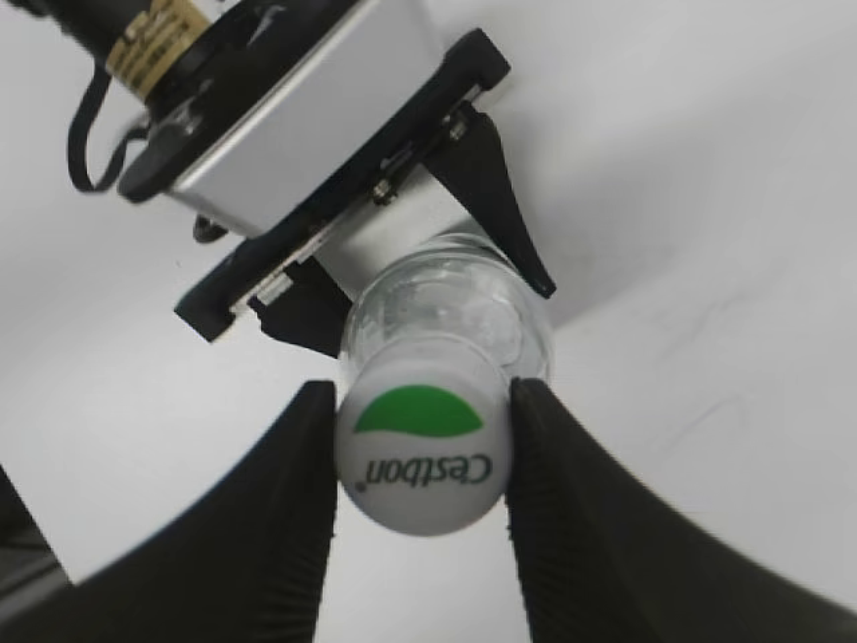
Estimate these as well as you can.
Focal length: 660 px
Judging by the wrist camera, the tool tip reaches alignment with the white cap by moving up.
